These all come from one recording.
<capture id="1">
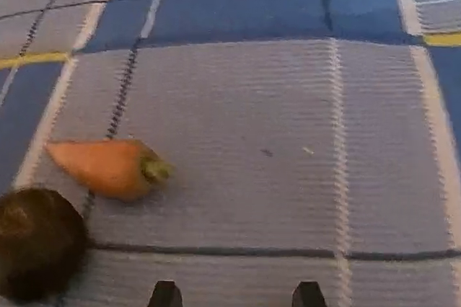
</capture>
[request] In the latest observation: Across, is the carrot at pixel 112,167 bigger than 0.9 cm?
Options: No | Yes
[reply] Yes
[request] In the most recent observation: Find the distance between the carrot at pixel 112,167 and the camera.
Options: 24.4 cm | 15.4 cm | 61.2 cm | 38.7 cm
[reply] 15.4 cm
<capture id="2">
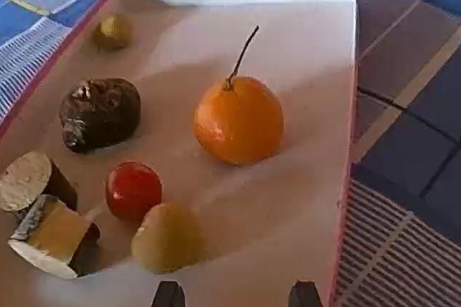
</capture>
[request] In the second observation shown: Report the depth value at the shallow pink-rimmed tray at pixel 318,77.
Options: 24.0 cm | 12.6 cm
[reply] 24.0 cm
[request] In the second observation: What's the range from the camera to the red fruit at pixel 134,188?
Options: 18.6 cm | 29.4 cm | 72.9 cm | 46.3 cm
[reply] 18.6 cm
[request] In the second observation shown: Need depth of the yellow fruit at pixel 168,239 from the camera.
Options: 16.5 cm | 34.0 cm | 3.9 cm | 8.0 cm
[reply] 16.5 cm
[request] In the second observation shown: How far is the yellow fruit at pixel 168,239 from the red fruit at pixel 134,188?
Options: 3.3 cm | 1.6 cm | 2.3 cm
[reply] 3.3 cm
